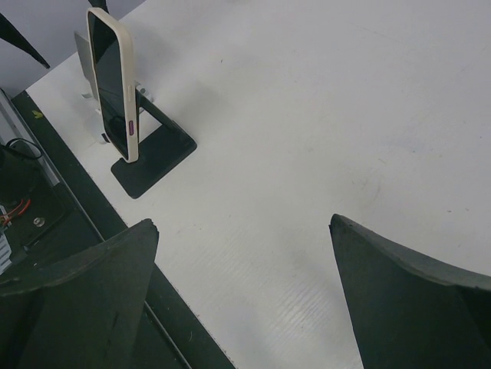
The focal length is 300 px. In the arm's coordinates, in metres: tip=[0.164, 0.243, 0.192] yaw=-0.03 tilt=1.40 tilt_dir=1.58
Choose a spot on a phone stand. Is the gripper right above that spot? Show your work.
Phone stand: at (169, 145)
Where the gripper would land: (284, 290)
Offset right in the image ≈ -0.146 m
Offset up in the image ≈ 0.199 m
Image right, in the arm's axes = (cos(yaw), sin(yaw)) = (cos(-0.03), sin(-0.03)) = (1.000, -0.030)
Image up, in the arm's axes = (-sin(yaw), cos(yaw)) = (0.030, 1.000)
Move = offset right · image right + offset up · image up = -0.146 · (1.000, -0.030) + 0.199 · (0.030, 1.000) = (-0.140, 0.203) m
Goal = tip + move = (0.164, 0.243) + (-0.140, 0.203) = (0.024, 0.446) m
Length of the move = √((-0.140)² + 0.203²) = 0.247 m
Lined up (within 0.02 m)? 0.247 ≥ 0.02, so no
